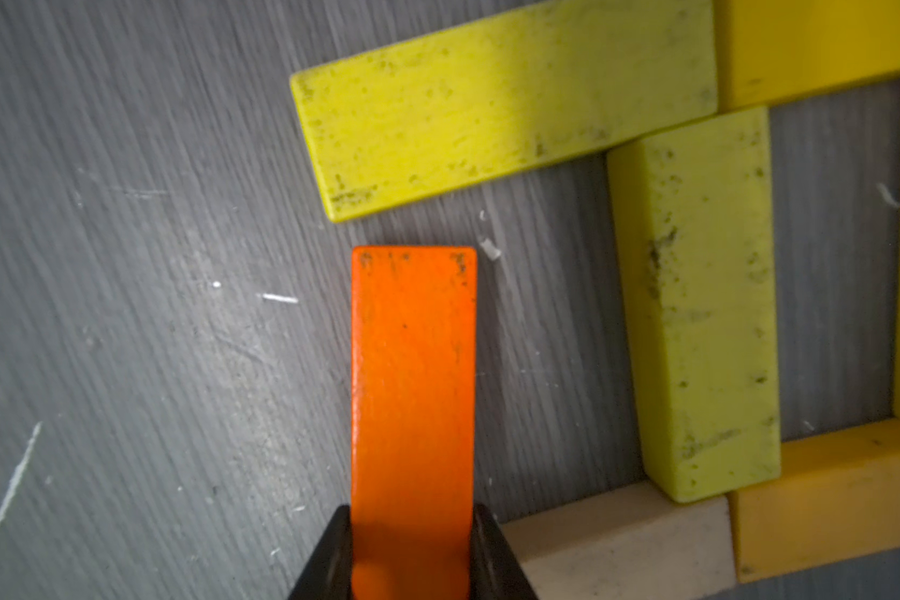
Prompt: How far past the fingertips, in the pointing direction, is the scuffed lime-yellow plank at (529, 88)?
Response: Approx. 2.6 centimetres.

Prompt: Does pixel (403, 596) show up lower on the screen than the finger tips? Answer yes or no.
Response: Yes.

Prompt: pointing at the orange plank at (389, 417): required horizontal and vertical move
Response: That's 0.7 centimetres to the left and 3.4 centimetres up.

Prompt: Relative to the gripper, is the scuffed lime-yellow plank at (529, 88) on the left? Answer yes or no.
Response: no

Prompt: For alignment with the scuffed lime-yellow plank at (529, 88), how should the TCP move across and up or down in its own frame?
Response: To center the scuffed lime-yellow plank at (529, 88) on the tool axis, the gripper moves 2.3 centimetres to the right and 9.4 centimetres up.

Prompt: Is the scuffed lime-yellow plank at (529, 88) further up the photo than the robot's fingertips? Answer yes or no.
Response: Yes.

